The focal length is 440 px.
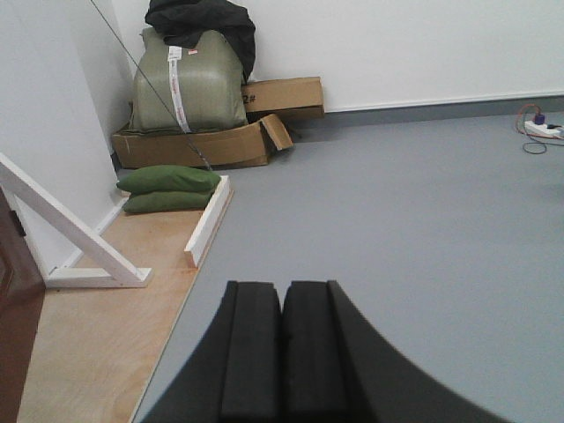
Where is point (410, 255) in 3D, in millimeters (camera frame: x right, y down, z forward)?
(469, 213, 1593)

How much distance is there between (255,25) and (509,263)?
1.79 m

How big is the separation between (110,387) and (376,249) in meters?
0.99

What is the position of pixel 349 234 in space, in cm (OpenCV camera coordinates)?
(27.3, 15.3, 175.2)

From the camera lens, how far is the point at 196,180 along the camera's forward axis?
1.99m

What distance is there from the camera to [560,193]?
1.85 m

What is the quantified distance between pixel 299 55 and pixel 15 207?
1811mm

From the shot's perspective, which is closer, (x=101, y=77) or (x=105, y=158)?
(x=105, y=158)

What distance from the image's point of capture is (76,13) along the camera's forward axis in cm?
233.4

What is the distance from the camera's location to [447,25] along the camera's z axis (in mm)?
2508

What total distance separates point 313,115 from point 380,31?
0.62 m

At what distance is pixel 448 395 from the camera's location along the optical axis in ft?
0.28

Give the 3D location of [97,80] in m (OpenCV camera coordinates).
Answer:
(-1.042, -0.660, 2.493)

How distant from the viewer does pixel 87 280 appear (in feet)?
5.30

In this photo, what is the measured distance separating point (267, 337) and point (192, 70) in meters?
2.36

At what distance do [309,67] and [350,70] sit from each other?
0.25 metres

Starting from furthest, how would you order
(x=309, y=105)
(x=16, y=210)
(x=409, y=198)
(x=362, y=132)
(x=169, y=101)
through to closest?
(x=362, y=132) → (x=309, y=105) → (x=169, y=101) → (x=409, y=198) → (x=16, y=210)

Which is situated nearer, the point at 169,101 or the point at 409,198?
the point at 409,198

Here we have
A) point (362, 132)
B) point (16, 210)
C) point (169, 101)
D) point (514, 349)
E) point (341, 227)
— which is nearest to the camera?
point (514, 349)

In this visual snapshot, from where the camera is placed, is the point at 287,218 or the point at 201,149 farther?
the point at 201,149

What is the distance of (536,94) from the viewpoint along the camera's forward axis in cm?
262.0

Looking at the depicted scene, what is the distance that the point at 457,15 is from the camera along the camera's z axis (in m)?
2.47

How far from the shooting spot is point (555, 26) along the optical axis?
8.020 ft
